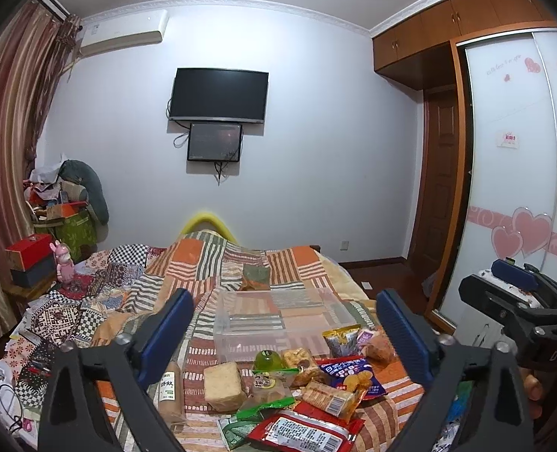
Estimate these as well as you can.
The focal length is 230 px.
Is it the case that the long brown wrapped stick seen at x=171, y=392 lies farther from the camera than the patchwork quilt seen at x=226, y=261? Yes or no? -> no
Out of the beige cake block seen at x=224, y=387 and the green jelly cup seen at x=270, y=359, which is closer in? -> the beige cake block
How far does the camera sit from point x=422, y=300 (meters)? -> around 1.61 m
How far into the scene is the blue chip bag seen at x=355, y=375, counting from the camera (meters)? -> around 0.27 m
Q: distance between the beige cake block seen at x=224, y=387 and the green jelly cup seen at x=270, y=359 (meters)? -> around 0.09 m
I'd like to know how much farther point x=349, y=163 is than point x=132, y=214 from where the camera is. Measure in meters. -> around 0.37 m
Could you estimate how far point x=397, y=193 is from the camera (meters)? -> around 2.18 m
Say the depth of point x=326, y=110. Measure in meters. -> around 1.78 m
